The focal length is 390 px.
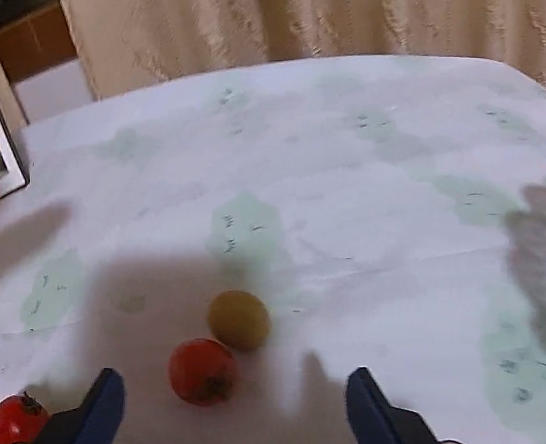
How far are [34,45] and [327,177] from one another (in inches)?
25.27

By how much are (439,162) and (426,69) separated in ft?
0.680

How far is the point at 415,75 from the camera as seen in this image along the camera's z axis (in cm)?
39.5

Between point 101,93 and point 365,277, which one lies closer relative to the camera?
point 365,277

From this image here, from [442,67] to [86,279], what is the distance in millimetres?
432

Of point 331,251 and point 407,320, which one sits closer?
point 407,320

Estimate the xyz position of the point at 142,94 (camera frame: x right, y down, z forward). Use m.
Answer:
(-0.137, -0.142, 0.394)

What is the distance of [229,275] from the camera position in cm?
19.9

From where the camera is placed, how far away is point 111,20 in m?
0.539

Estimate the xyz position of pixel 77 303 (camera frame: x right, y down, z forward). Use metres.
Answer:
(-0.110, 0.044, 0.196)

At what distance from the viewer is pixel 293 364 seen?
0.153 metres

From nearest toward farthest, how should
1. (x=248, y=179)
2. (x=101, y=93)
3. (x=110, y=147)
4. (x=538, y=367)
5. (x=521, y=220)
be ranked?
(x=538, y=367) < (x=521, y=220) < (x=248, y=179) < (x=110, y=147) < (x=101, y=93)

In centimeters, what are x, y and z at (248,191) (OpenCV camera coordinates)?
(-1.6, -2.0, 25.7)

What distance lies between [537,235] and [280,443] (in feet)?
0.605

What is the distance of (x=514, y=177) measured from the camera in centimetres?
23.9

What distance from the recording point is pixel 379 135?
29.7 centimetres

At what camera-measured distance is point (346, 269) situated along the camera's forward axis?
0.192m

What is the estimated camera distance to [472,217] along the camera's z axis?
211mm

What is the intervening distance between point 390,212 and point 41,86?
2.287 ft

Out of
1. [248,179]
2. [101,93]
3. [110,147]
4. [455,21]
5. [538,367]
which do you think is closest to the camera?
[538,367]

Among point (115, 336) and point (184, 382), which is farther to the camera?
point (115, 336)

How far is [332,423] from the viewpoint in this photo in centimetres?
13.0

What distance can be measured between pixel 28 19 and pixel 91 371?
2.259 feet
